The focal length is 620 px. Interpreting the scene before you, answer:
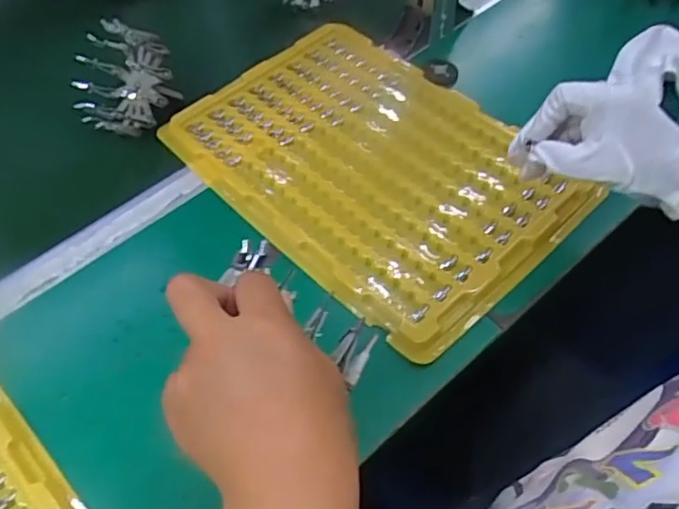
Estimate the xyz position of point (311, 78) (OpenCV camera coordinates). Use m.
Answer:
(-0.032, -0.200, 0.703)

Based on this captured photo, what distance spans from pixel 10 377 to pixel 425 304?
1.114 ft

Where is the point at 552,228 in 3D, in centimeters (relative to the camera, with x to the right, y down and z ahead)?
(18.9, -2.3, 54.9)

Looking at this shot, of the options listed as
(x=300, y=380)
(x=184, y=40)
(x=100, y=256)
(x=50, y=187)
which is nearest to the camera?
(x=300, y=380)

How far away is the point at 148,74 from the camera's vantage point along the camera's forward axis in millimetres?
613

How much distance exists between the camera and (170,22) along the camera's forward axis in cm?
82.9

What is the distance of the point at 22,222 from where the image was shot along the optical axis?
30.04 inches

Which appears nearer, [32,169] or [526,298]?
[526,298]

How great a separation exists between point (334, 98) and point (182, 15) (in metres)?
0.282

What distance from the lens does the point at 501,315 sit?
0.513m

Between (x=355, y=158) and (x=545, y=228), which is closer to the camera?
(x=545, y=228)

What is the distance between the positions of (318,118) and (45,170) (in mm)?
336

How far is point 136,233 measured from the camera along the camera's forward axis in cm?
57.7

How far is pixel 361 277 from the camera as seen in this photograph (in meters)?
0.535

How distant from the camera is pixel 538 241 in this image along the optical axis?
54.4 cm

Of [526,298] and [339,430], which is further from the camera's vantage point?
[526,298]

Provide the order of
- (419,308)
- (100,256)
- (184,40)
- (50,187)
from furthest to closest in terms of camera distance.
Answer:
(184,40) > (50,187) > (100,256) > (419,308)

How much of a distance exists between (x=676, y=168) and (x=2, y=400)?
1.744 ft

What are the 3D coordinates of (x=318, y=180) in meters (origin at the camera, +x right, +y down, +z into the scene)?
(-0.021, -0.072, 0.606)

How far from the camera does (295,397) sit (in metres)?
0.262

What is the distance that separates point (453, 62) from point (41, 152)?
1.587ft

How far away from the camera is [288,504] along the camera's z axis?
0.817ft

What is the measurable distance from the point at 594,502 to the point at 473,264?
0.295 metres
